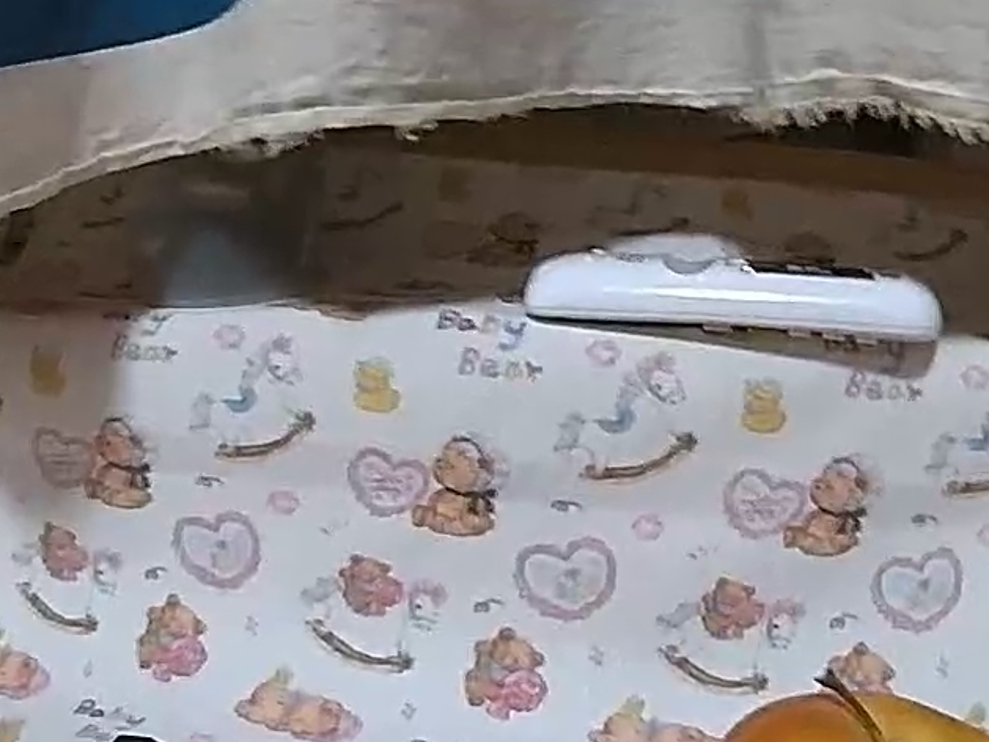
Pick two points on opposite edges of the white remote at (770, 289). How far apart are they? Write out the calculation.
True size ≈ 13.7 cm
Endpoints: (532, 272), (938, 301)
Apparent size = √((938 - 532)² + (301 - 272)²) = 407 px
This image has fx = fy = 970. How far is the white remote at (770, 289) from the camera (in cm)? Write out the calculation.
Distance = focal length × true size / apparent size = 970 × 13.7 / 407 = 32.7 cm
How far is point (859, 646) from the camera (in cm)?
34.9
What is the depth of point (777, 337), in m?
0.321
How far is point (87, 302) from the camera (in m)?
0.345
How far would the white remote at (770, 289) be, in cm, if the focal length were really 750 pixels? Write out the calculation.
Distance = focal length × true size / apparent size = 750 × 13.7 / 407 = 25.2 cm
